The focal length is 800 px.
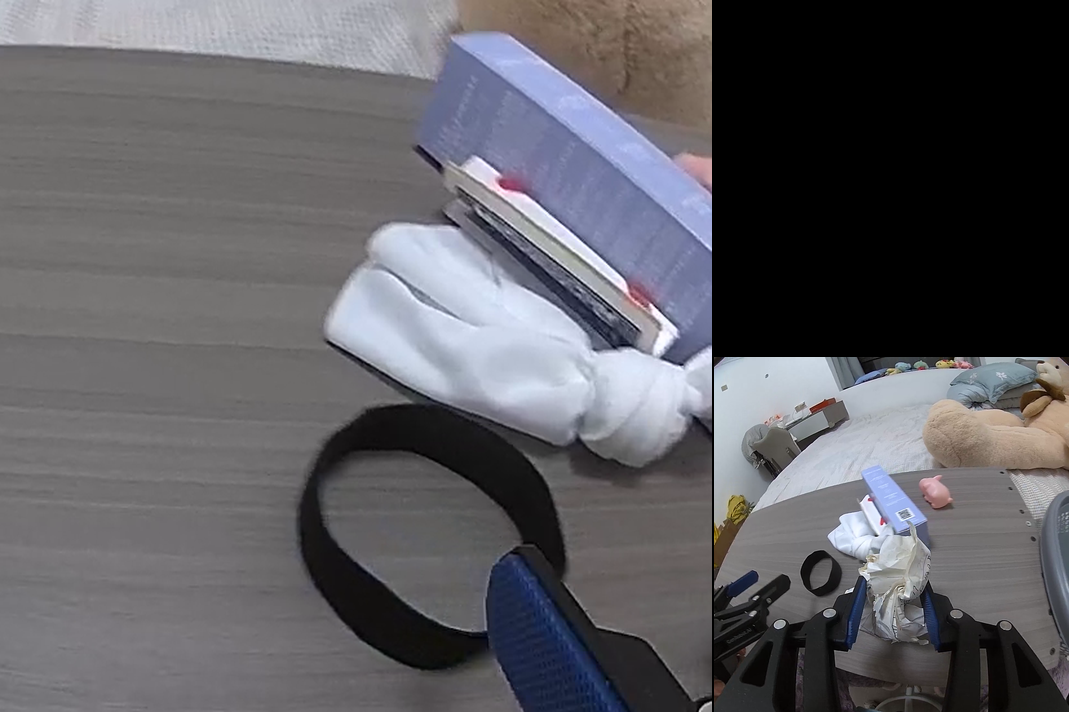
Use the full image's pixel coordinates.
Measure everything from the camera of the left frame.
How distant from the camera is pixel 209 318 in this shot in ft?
0.674

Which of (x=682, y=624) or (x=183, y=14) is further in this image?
(x=183, y=14)

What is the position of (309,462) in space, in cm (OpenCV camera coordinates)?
(-1.1, 2.5, 18.5)

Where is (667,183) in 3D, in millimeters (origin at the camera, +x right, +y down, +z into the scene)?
(95, -50, 222)

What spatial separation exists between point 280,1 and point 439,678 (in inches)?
20.43

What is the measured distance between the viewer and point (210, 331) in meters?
0.203

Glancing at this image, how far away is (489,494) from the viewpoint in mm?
190

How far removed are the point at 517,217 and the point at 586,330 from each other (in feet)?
0.130

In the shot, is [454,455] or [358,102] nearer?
[454,455]

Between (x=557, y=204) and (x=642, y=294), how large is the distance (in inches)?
1.51

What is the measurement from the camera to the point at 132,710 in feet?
0.450

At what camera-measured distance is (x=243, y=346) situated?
203 millimetres

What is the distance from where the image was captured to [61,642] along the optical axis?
0.142 m

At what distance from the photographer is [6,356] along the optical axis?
0.181 metres

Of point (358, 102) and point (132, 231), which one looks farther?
point (358, 102)

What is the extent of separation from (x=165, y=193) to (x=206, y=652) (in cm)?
14.1

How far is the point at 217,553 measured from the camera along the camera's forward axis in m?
0.163
